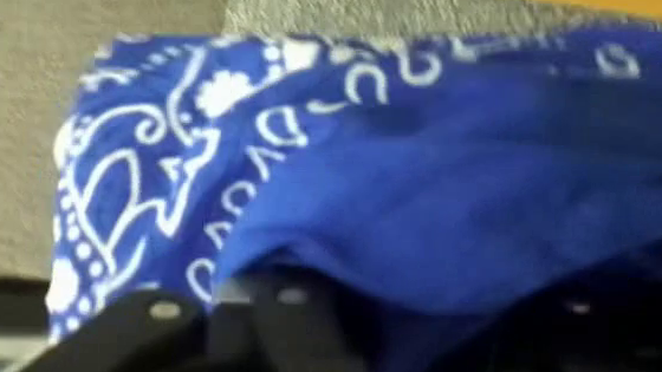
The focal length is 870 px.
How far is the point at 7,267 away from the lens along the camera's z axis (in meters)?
1.416

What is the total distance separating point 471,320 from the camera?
0.413ft

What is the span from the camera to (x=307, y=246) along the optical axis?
12.3 centimetres

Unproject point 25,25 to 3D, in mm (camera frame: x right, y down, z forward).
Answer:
(-538, -285, 1461)

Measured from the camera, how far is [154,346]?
113 millimetres

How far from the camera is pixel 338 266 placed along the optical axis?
0.405 ft

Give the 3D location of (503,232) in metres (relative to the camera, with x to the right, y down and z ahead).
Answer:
(0.022, 0.006, 0.122)

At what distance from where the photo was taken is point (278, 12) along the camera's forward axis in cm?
120.7

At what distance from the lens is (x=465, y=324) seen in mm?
126

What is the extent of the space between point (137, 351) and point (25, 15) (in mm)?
1483

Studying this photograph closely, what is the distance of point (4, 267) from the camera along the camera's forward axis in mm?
1418

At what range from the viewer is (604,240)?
12.0 cm

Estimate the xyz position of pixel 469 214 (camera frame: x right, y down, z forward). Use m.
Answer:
(0.018, 0.004, 0.123)
